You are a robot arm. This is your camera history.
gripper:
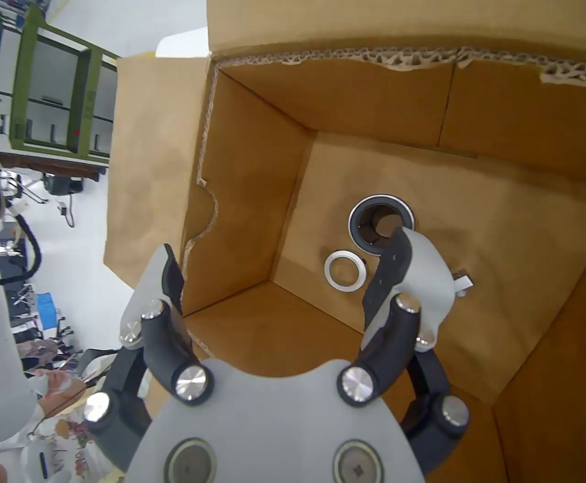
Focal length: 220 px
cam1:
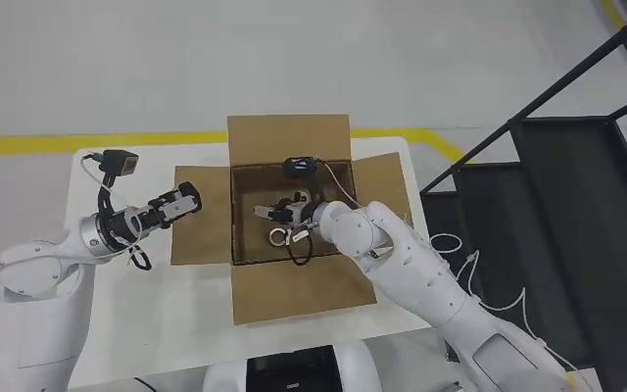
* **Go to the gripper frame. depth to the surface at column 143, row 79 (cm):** 18.4
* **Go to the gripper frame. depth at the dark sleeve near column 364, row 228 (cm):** 23.5
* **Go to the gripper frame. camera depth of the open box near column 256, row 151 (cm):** 21.4
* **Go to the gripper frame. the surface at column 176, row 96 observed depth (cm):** 16.8
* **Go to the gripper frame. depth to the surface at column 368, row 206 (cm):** 22.5
